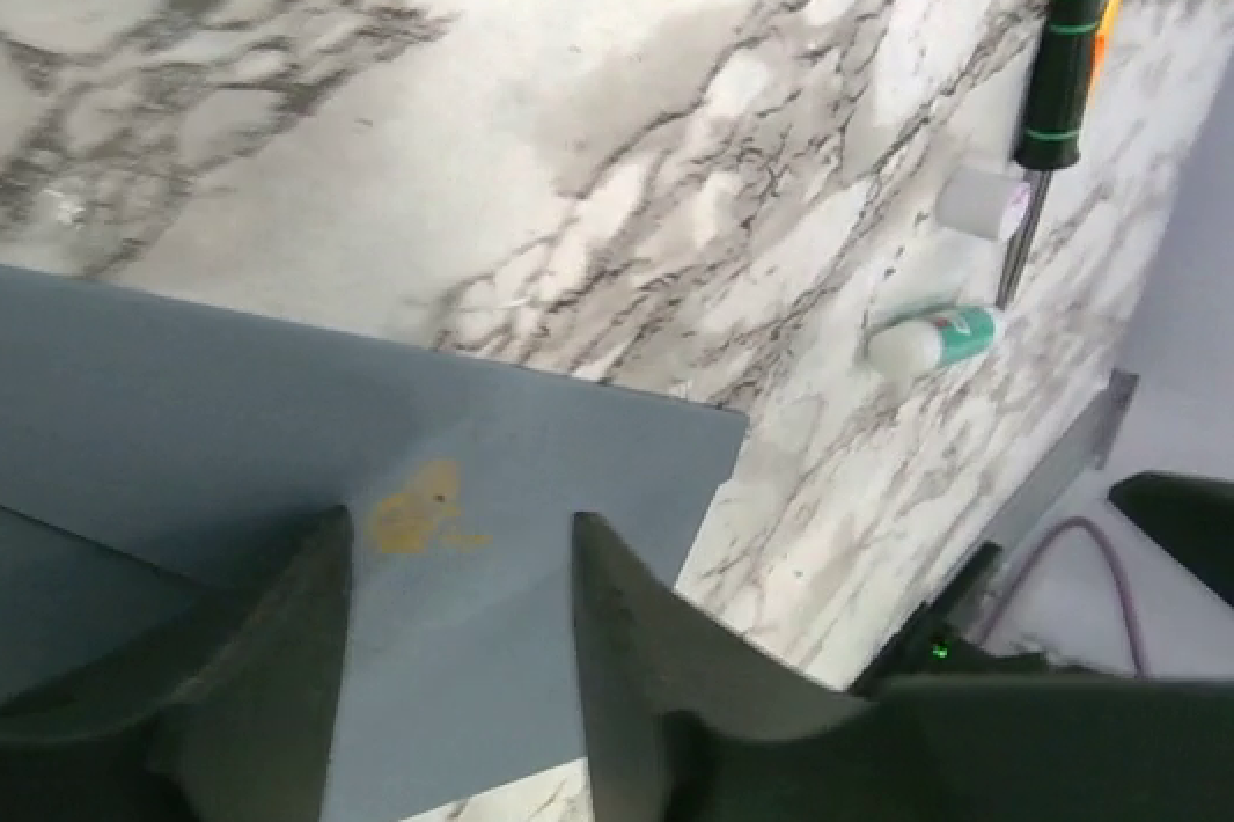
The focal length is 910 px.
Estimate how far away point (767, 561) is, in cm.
31.2
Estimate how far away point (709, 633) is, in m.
0.09
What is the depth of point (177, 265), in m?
0.12
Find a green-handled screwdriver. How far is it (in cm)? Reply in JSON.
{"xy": [1061, 75], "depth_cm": 29.6}
